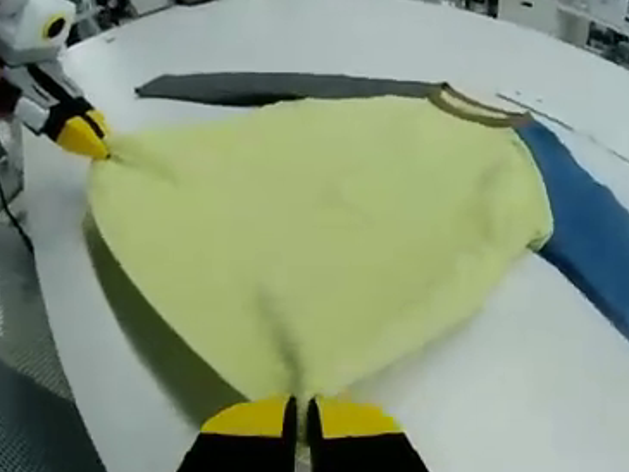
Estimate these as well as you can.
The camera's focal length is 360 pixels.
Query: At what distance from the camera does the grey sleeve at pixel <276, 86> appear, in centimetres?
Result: 46.3
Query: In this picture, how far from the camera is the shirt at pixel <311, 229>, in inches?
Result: 10.0
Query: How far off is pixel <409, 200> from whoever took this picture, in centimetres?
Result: 27.7
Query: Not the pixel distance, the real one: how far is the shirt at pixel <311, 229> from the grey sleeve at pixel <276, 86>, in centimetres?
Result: 29.2
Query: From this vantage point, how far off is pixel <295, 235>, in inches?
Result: 9.8
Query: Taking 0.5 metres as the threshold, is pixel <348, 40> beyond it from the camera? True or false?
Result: true
